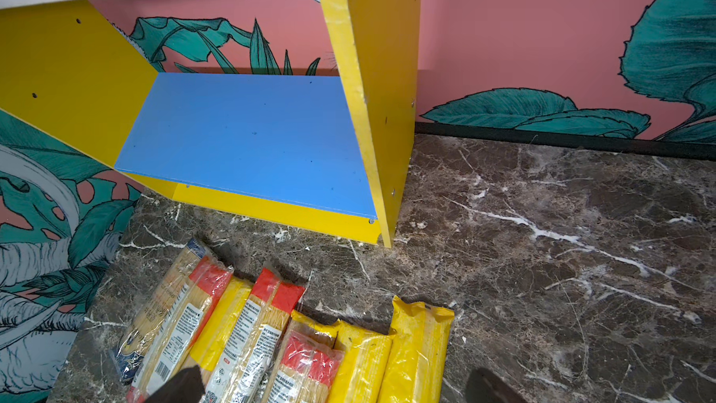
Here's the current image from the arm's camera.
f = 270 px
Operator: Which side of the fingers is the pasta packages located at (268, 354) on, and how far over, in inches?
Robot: 4.2in to the left.
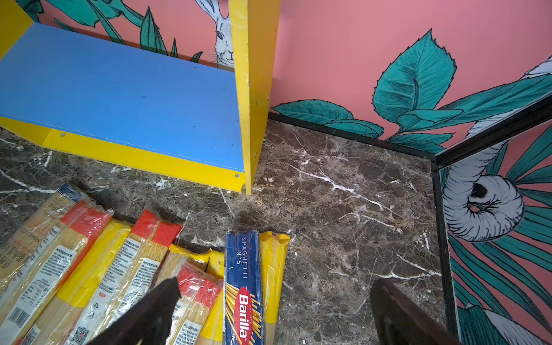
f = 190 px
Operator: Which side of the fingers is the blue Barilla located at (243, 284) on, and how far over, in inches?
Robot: 2.2in to the left.
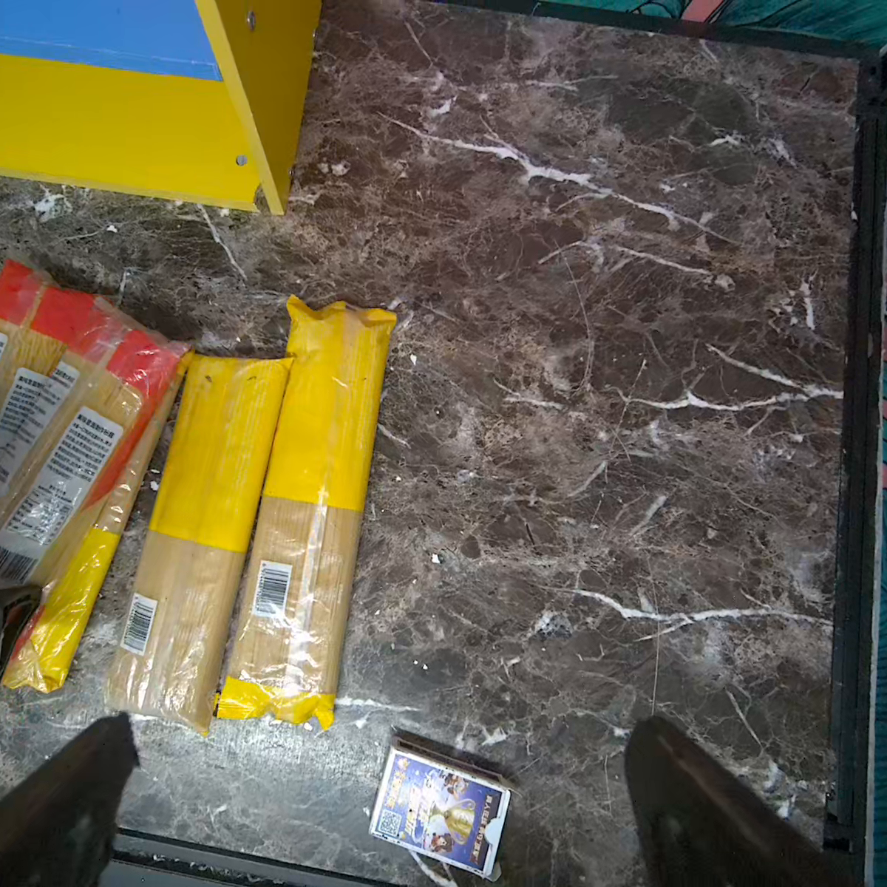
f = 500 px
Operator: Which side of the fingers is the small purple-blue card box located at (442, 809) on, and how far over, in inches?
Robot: 1.9in to the right.
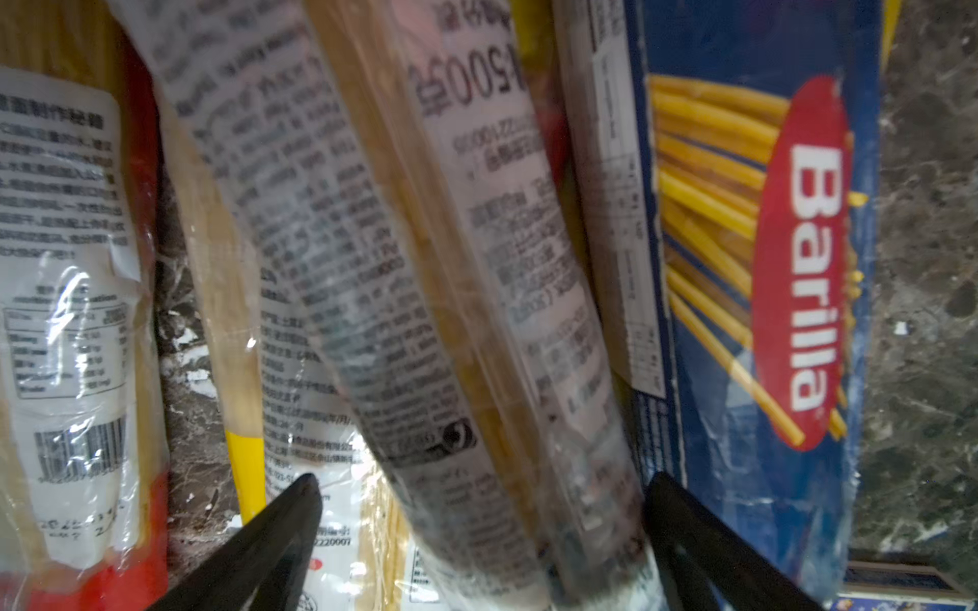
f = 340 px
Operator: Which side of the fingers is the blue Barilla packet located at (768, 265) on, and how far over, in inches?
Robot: 2.5in to the right.
